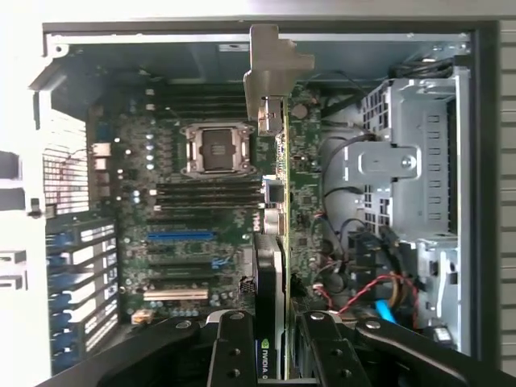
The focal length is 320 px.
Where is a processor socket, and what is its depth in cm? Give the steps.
Position in the image: (218, 145)
Edge pixels: (187, 150), (249, 149)
Apparent span = sqrt((249 - 187)^2 + (150 - 149)^2) = 62 px
True span: about 8.6 cm
Depth = focal length * true span / apparent span = 320 * 8.6 / 62 = 44.4 cm
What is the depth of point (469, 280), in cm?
30.4
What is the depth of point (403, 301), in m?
0.361
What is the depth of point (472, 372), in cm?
7.5
